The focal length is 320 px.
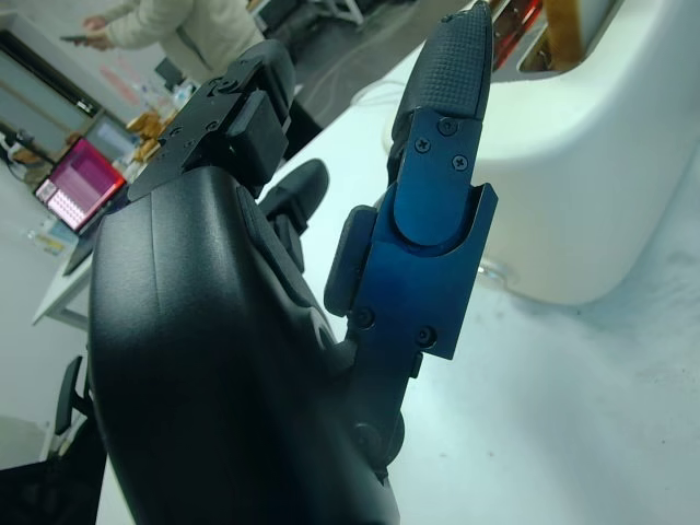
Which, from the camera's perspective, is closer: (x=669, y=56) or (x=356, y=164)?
(x=669, y=56)

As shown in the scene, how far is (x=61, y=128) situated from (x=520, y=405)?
14.971ft

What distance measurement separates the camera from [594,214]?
0.161m

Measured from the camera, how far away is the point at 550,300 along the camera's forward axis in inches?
8.91

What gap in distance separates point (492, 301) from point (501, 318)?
0.64 inches

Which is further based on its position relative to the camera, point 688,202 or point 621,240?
point 688,202

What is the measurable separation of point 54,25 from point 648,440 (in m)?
4.858

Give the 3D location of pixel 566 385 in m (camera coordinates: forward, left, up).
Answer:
(0.209, -0.145, -0.085)

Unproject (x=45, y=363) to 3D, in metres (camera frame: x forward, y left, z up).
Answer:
(1.976, 1.831, -0.676)

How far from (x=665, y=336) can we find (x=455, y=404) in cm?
13.6

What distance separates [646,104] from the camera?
145mm

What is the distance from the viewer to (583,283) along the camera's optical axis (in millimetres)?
199

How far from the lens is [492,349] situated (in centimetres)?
24.5

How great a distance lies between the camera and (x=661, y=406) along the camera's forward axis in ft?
0.582

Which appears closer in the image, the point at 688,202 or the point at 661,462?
the point at 661,462

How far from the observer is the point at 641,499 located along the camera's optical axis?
0.162 m

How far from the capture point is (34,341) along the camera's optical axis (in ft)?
6.528

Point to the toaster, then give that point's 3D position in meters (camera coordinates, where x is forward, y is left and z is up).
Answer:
(590,187), at (0.149, -0.114, 0.031)
